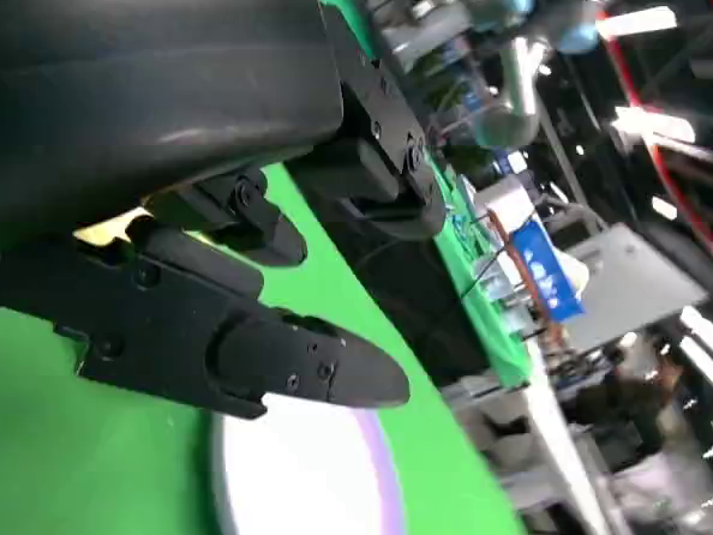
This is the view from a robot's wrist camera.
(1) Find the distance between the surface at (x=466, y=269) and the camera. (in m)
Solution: approximately 0.977m
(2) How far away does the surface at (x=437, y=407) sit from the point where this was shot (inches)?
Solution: approximately 25.7in
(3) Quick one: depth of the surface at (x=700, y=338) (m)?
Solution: approximately 5.230m
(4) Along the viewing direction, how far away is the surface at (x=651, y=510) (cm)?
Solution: approximately 228.3cm
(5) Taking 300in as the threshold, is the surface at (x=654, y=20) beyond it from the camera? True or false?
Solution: false
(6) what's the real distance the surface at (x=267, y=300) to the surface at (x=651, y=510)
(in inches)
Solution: approximately 105.4in
